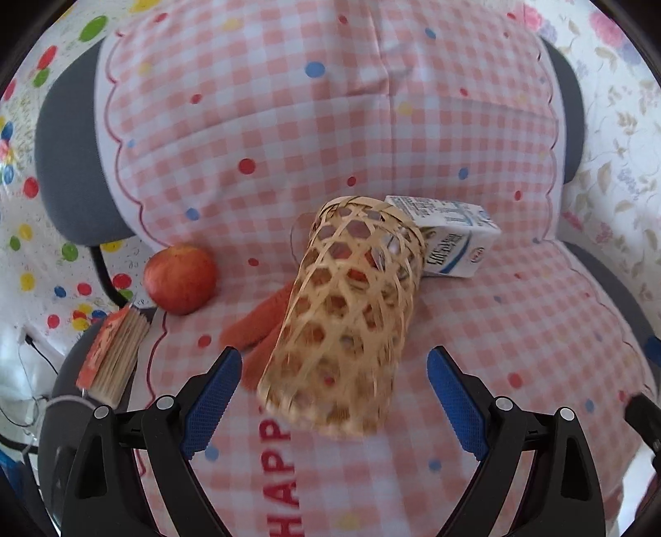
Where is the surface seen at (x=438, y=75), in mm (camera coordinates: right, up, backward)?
(100, 195, -166)

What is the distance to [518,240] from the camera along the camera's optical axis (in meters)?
0.294

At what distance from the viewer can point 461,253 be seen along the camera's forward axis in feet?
0.687

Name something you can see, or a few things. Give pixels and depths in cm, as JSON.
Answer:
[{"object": "orange cloth", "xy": [255, 330], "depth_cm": 19.9}, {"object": "pink checked cloth", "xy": [496, 330], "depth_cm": 19.1}, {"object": "red apple", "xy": [181, 279], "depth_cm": 21.4}, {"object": "woven bamboo basket", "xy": [347, 314], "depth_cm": 11.6}]

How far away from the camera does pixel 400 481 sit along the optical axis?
4.38 inches

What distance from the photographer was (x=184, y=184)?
19.4 cm

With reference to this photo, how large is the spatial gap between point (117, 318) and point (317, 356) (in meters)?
0.241

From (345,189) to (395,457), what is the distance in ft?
0.723

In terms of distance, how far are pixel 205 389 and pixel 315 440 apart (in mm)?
96

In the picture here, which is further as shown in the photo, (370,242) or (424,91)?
(424,91)

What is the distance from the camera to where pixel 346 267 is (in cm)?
13.0

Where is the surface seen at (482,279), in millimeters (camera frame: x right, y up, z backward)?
(162, 3, -243)

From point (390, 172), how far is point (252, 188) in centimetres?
13.0

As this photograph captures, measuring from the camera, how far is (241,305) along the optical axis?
24.0 cm

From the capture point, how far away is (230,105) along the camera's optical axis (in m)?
0.156

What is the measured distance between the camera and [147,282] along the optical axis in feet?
0.683

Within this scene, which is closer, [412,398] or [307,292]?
[307,292]

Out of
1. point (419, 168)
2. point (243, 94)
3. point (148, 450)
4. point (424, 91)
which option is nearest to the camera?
point (148, 450)
